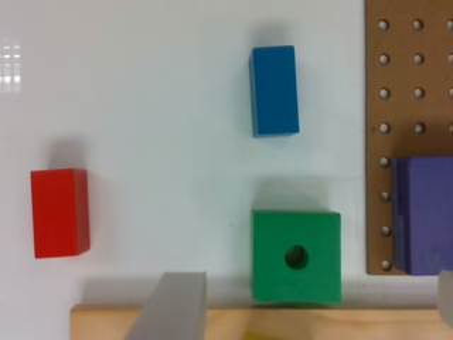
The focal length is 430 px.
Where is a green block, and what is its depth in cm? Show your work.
Location: (296, 244)
Edge pixels: (297, 213), (297, 301)
Apparent size = 301 - 213 = 88 px
Real size ≈ 5.9 cm
Depth = focal length · real size / apparent size = 430 · 5.9 / 88 = 28.8 cm
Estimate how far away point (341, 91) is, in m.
0.324
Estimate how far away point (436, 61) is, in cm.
32.2
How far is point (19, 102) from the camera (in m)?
0.324
